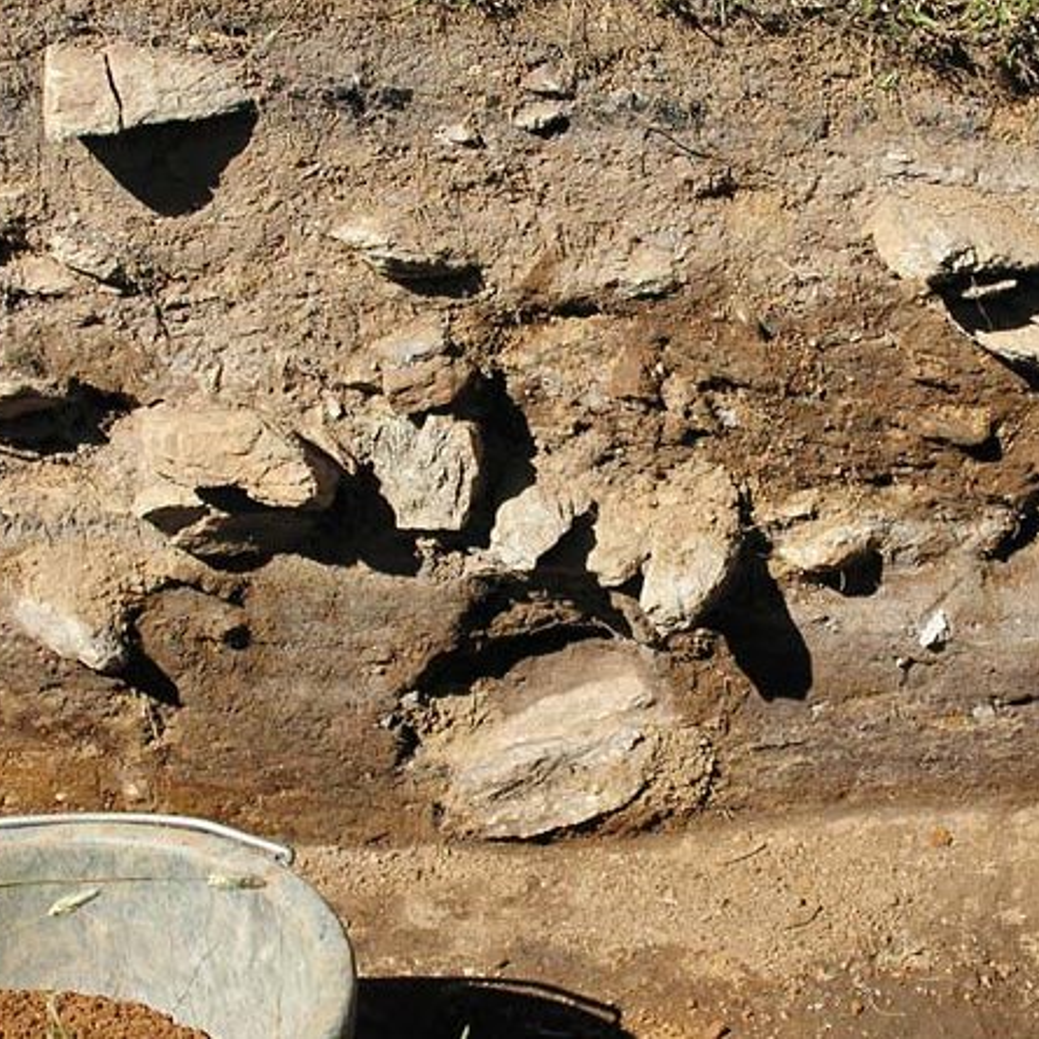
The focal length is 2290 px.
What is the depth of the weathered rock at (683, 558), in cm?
360.5
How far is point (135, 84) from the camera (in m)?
3.457
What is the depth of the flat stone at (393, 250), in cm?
352.0
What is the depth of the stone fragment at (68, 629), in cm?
370.1
